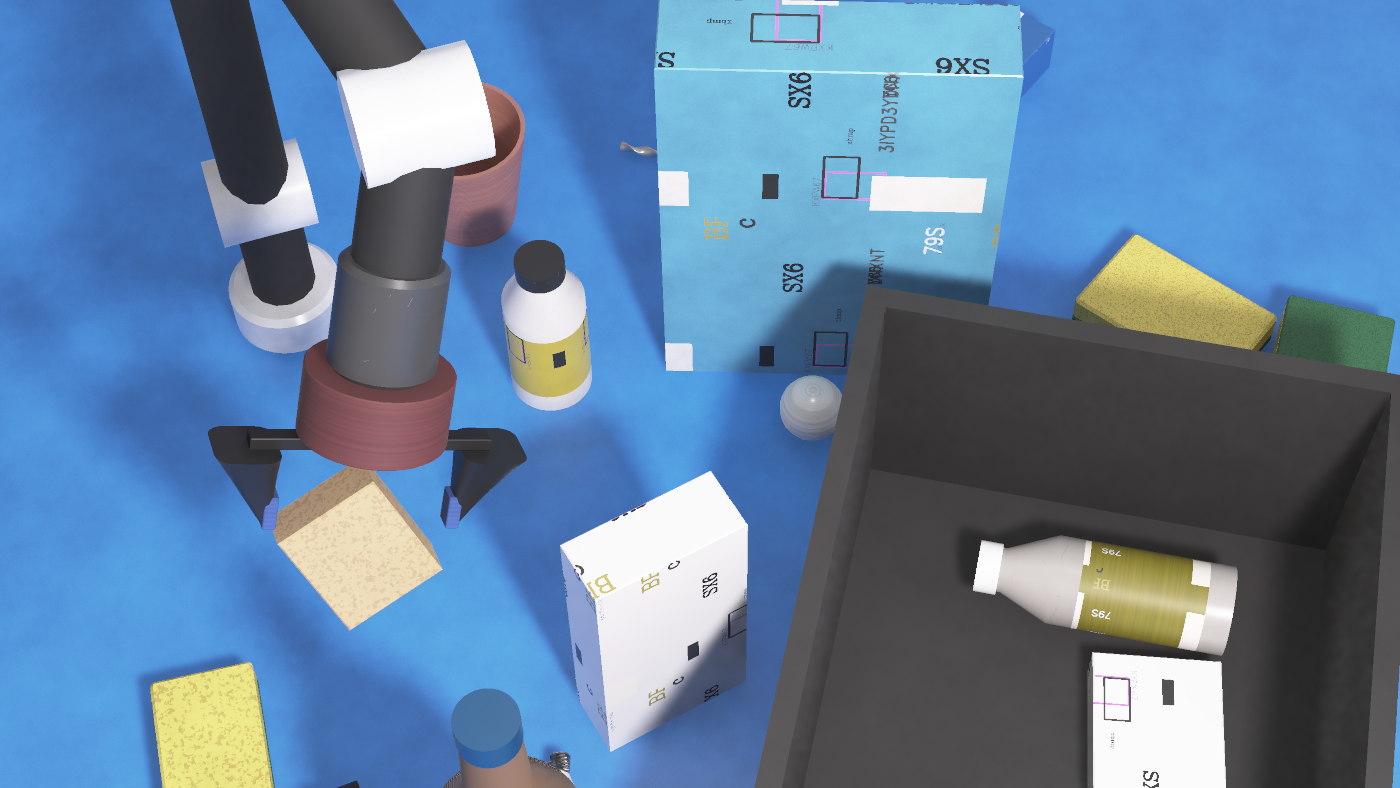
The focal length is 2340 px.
how far the sponge at (1171, 300) from the ball at (810, 407)
I need it in centimeters. Number only. Answer: 25
camera to the surface at (179, 17) distance pls
I need it in centimeters. Number only. Answer: 123
Distance of the box at (658, 609) from the lens in centimeters? Number only. Answer: 122
Tell me how far into the scene the ball at (810, 407) sits, measured from the camera. I need it in centimeters. Number only. Answer: 141
